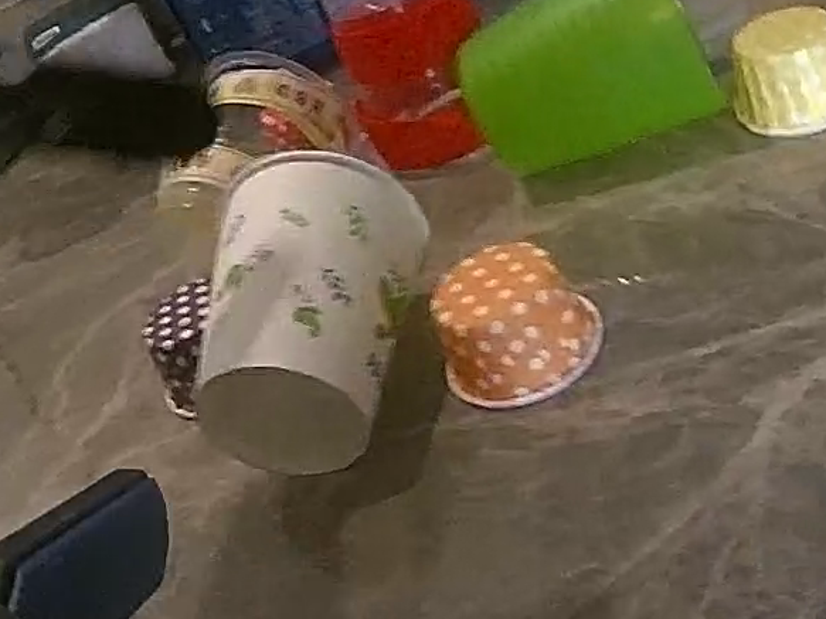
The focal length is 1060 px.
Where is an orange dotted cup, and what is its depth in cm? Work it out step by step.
Position in the image: (519, 333)
Opposite edges: (501, 245), (536, 403)
Size in the image = √((536 − 501)² + (403 − 245)²) = 162 px
Physical size ≈ 4.8 cm
Depth = focal length × physical size / size in the image = 1060 × 4.8 / 162 = 31.4 cm
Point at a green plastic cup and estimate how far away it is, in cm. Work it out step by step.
Position in the image: (598, 64)
Opposite edges: (472, 115), (687, 16)
Size in the image = √((687 − 472)² + (115 − 16)²) = 237 px
Physical size ≈ 8.4 cm
Depth = focal length × physical size / size in the image = 1060 × 8.4 / 237 = 37.6 cm
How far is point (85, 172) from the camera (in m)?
0.62
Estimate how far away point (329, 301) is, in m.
0.30
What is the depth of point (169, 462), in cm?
34.8
